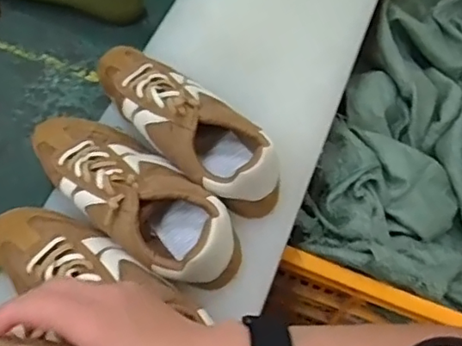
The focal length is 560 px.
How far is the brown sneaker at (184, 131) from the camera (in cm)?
59.6
